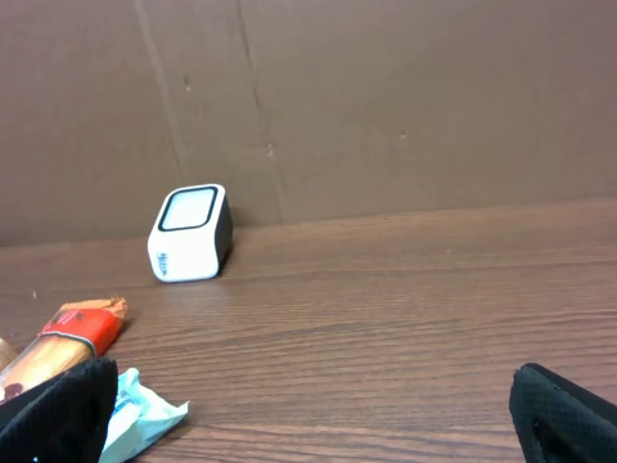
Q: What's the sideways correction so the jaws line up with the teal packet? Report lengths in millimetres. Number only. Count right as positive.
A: -124
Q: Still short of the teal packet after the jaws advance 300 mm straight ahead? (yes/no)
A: no
